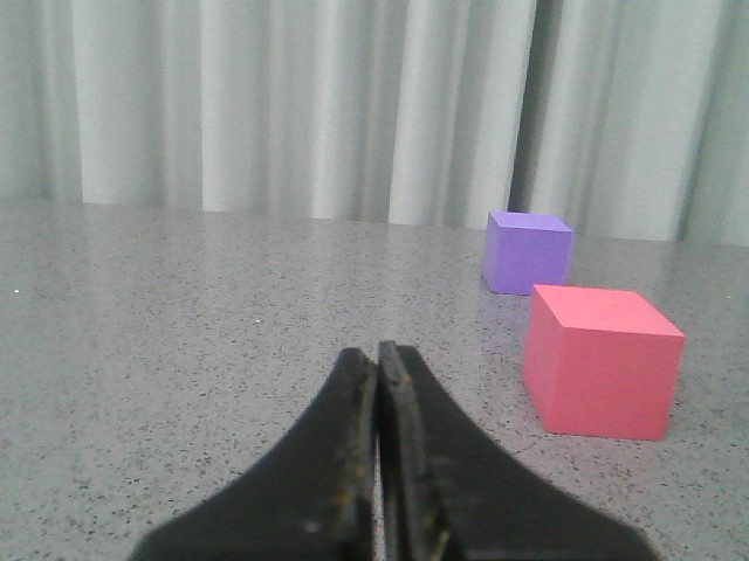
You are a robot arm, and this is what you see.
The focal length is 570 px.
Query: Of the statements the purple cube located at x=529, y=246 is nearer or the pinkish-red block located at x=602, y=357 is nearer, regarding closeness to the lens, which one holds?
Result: the pinkish-red block is nearer
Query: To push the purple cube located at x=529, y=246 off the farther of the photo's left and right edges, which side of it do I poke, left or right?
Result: right
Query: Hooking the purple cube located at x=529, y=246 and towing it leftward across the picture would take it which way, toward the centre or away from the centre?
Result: toward the centre
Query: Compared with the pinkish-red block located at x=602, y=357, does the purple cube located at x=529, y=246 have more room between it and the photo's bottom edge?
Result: yes
